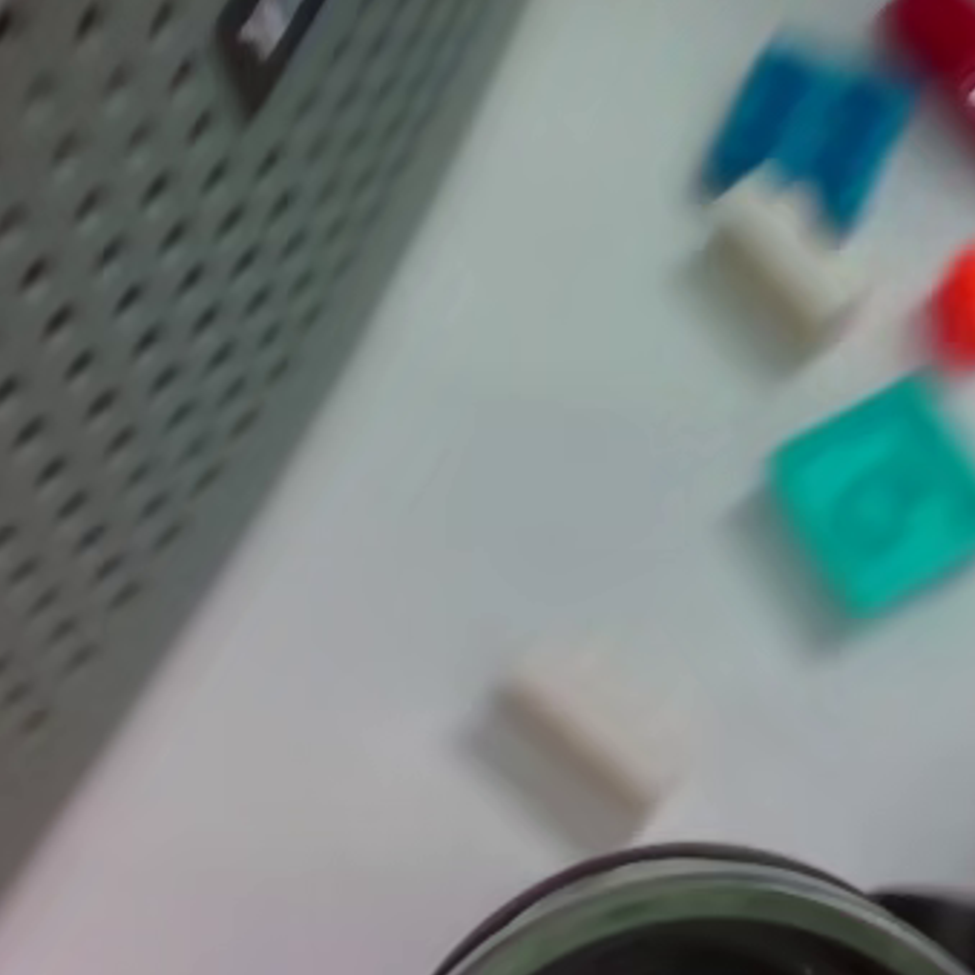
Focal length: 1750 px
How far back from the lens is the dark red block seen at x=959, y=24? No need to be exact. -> 35 cm from the camera.
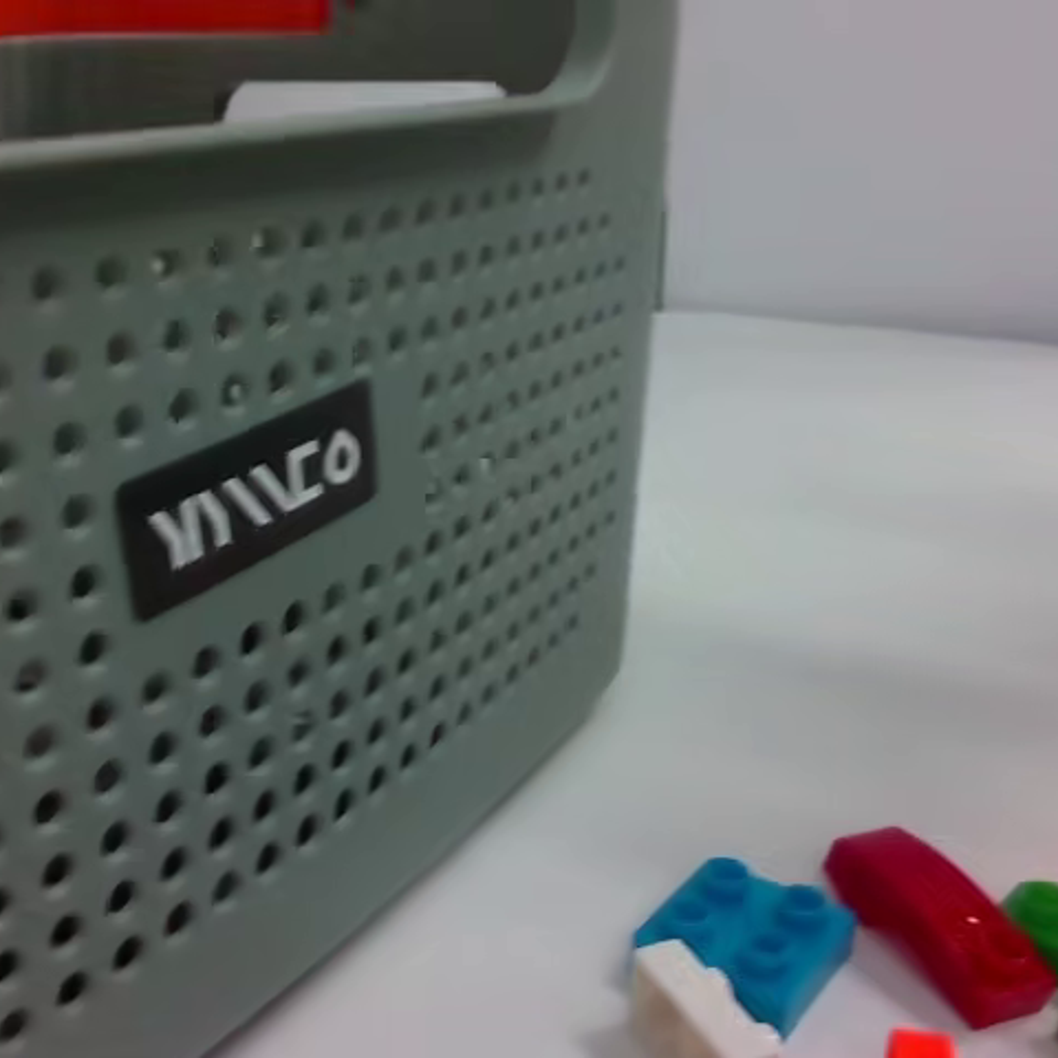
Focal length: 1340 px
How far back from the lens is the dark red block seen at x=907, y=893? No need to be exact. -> 26 cm from the camera.
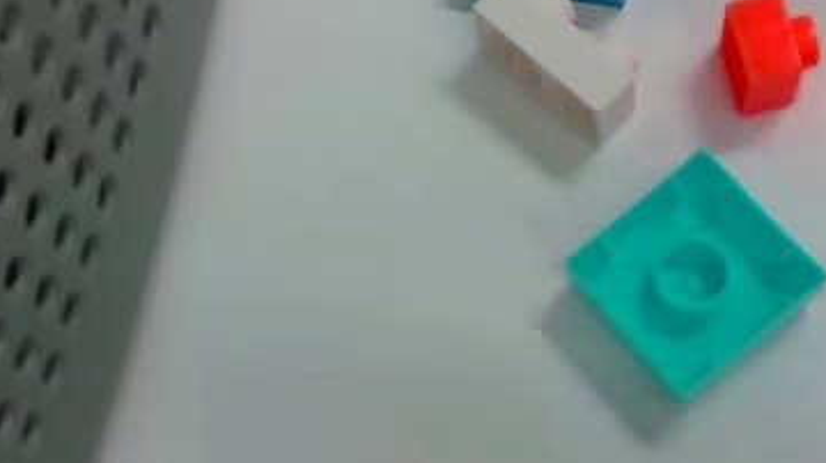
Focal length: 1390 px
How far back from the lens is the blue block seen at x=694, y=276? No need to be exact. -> 24 cm from the camera.
